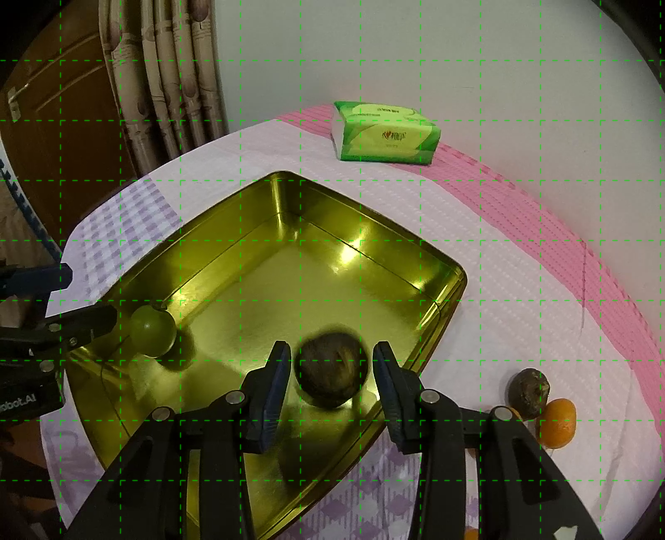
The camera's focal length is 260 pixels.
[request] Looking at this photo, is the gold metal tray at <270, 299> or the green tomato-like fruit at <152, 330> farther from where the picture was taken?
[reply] It's the gold metal tray.
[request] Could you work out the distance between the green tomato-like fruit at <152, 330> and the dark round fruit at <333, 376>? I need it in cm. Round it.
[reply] Just about 12 cm.
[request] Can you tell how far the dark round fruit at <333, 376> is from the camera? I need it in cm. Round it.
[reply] Depth: 10 cm.
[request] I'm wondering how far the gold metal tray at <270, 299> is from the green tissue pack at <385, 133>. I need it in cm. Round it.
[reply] Roughly 24 cm.
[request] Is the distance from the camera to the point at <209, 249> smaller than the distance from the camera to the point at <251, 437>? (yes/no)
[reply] no
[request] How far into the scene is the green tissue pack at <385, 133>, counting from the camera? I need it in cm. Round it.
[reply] That's 27 cm.
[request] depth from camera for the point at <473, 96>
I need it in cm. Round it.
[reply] It's roughly 27 cm from the lens.
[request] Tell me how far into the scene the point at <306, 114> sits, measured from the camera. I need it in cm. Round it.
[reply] 41 cm, roughly.
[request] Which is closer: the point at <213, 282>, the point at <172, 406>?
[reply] The point at <172, 406> is closest.
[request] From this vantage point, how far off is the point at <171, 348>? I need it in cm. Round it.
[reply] The depth is 16 cm.
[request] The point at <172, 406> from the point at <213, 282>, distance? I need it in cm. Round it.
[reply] Approximately 10 cm.
